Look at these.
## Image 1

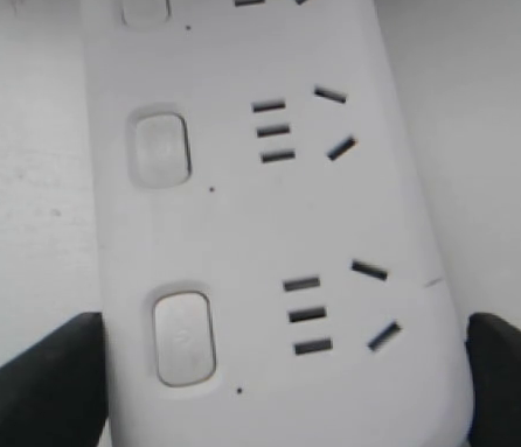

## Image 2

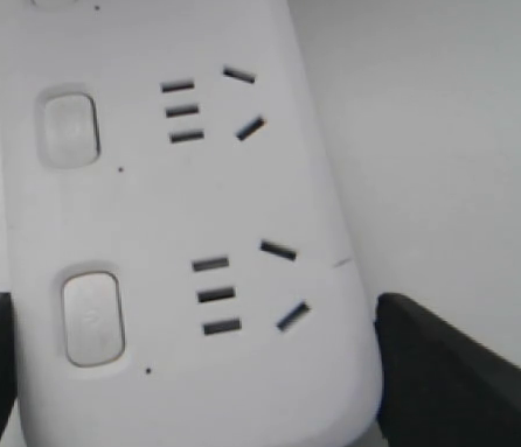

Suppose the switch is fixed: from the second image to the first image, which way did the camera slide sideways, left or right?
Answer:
left
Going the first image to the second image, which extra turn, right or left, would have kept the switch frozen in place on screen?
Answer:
left
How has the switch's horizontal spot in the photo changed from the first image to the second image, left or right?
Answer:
left
